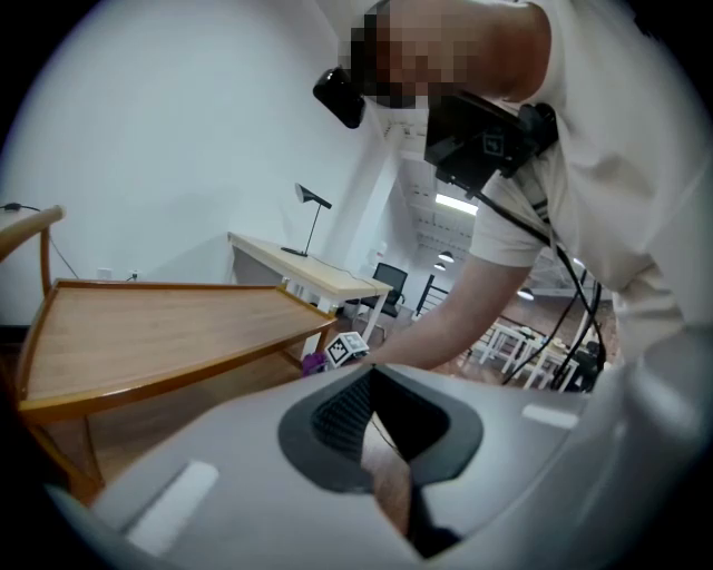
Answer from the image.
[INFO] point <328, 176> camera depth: 4.7 ft.
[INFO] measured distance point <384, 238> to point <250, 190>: 8.8 ft.
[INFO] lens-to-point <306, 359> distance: 1.6 ft.
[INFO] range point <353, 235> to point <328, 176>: 2.3 ft.
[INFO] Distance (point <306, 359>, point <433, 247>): 16.7 ft.
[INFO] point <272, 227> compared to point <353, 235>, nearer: Point <272, 227>.
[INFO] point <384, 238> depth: 10.8 ft.
